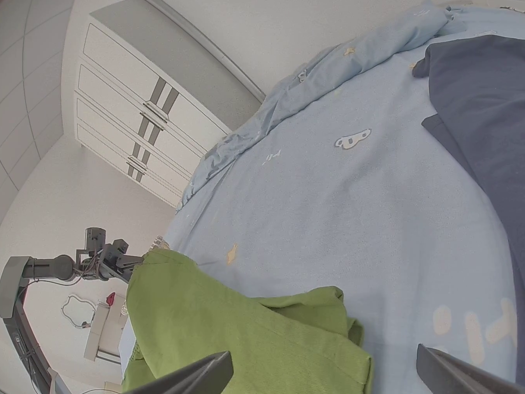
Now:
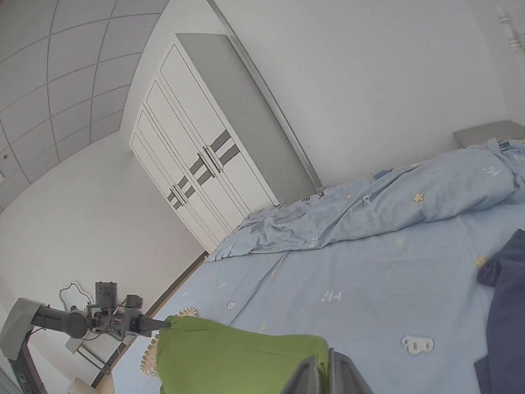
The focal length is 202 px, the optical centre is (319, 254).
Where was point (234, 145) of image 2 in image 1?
[171, 89]
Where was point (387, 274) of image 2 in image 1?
[323, 114]
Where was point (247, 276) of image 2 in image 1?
[206, 194]
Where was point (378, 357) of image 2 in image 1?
[312, 168]
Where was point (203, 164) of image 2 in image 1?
[149, 121]
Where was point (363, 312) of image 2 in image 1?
[299, 148]
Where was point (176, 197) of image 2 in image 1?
[135, 168]
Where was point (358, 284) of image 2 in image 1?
[296, 135]
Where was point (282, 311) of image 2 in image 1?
[230, 194]
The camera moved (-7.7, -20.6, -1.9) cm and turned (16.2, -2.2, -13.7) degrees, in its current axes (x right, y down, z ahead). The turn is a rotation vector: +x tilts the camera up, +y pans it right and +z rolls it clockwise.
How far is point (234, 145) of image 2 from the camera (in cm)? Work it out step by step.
In image 1: (171, 89)
Lens distortion: too large to triangulate
Depth: about 121.1 cm
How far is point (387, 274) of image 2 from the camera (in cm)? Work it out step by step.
In image 1: (323, 114)
Lens distortion: too large to triangulate
Depth: about 43.9 cm
